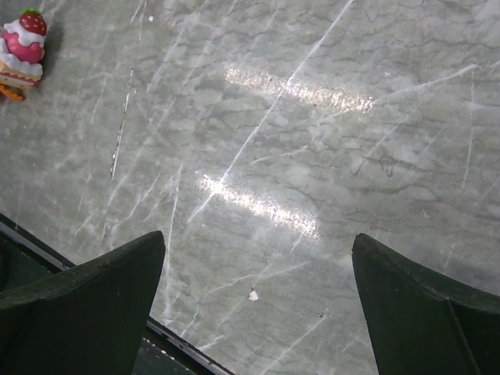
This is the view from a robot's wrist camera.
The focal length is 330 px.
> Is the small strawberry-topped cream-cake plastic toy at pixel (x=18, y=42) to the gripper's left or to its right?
I'm going with left.
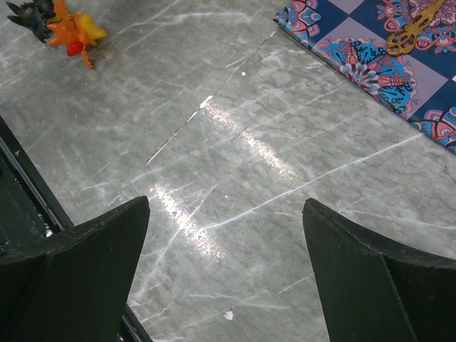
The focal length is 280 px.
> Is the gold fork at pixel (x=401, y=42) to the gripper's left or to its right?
I'm going with right.
